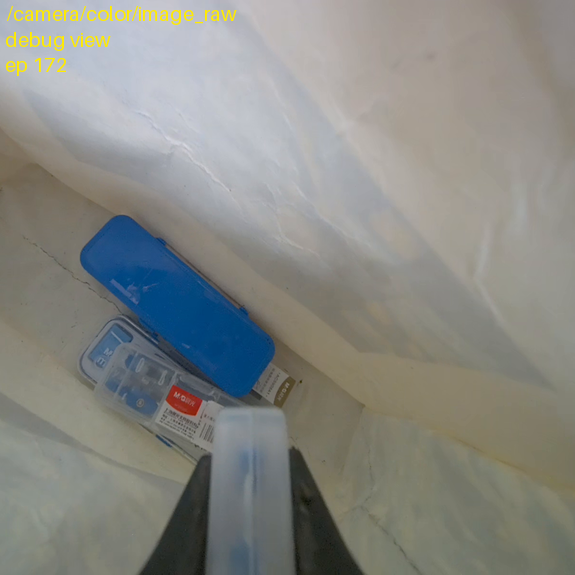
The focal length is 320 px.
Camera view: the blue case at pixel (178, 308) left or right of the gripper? Left.
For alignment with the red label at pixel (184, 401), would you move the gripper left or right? Left.
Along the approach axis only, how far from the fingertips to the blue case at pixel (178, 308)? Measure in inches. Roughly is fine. Approximately 6 inches.
